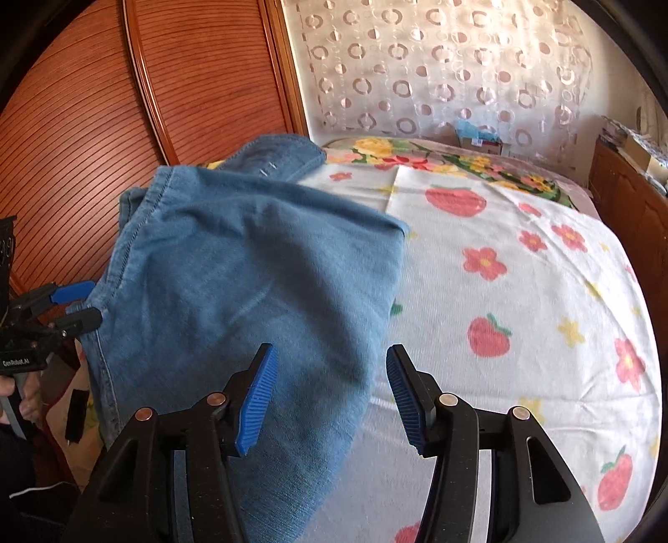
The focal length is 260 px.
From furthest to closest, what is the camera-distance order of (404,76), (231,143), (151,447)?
(404,76) → (231,143) → (151,447)

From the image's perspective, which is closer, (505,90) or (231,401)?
(231,401)

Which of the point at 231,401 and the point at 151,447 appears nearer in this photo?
the point at 151,447

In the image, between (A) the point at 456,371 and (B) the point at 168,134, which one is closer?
(A) the point at 456,371

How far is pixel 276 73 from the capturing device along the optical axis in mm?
950

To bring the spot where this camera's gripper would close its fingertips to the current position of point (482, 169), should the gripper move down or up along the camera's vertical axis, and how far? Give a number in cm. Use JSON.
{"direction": "up", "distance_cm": 55.5}

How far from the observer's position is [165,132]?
637 mm

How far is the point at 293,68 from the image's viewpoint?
164.0 centimetres

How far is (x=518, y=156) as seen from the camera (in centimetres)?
138.4

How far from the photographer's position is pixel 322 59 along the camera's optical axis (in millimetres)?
1543

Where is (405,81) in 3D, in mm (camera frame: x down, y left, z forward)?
(-1454, -513, 1439)

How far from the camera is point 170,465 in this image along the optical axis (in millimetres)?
55

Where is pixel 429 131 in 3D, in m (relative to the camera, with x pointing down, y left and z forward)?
(-1.136, -0.712, 1.645)

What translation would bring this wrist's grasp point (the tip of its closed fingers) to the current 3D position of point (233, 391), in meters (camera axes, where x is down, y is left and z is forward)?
(0.001, 0.036, -0.047)

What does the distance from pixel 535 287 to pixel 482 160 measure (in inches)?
45.64

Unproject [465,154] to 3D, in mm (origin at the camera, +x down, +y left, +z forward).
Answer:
(-657, -668, 1108)

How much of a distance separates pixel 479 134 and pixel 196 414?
1975 mm

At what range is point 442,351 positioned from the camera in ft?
0.623

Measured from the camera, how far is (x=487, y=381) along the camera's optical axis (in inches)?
6.51

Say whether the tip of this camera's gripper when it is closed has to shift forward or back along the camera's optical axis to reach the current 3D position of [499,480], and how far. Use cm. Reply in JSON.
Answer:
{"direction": "back", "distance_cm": 8.0}

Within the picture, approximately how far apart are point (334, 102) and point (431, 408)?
2339mm

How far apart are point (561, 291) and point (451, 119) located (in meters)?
1.857

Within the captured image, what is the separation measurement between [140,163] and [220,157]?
33.7cm

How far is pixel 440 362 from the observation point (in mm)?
184

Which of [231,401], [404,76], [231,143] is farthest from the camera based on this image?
[404,76]

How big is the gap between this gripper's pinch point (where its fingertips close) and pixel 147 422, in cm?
9.3

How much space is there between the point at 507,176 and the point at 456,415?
4.105 ft
